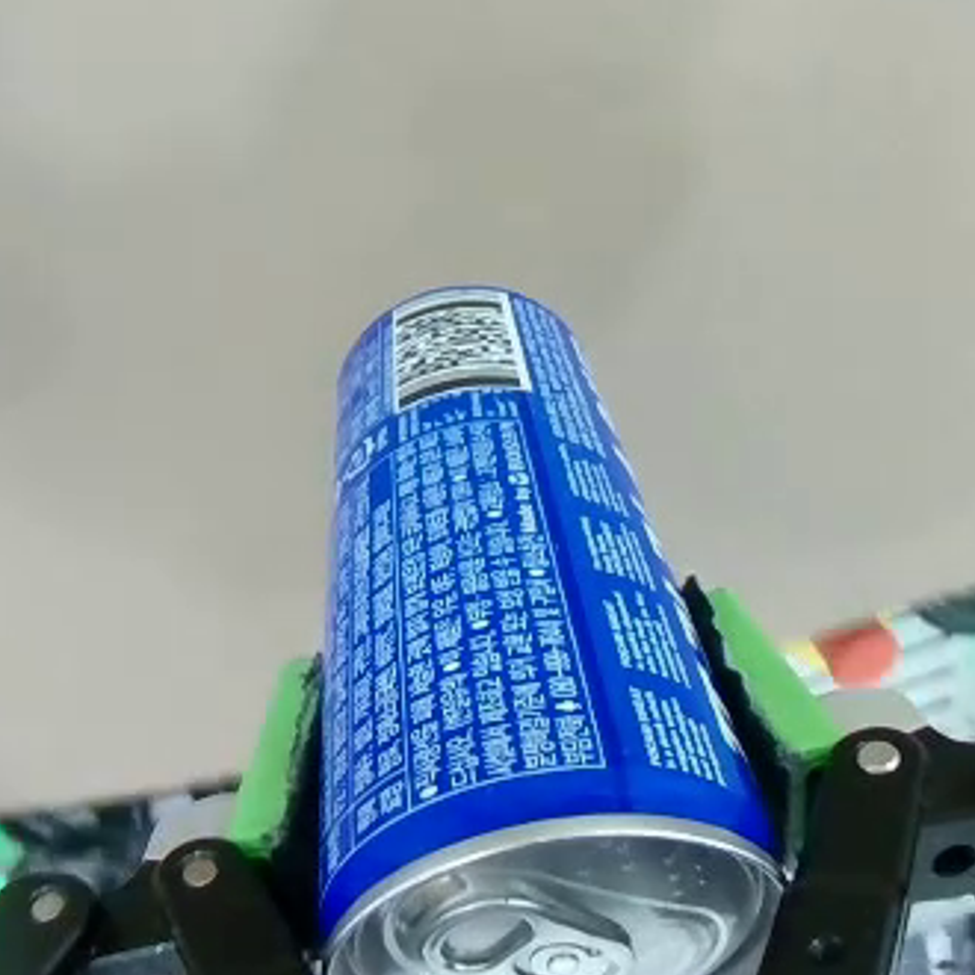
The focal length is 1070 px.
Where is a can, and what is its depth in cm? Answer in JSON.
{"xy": [545, 834], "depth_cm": 9.7}
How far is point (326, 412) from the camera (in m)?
0.34
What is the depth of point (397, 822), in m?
0.10
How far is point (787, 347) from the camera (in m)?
0.36
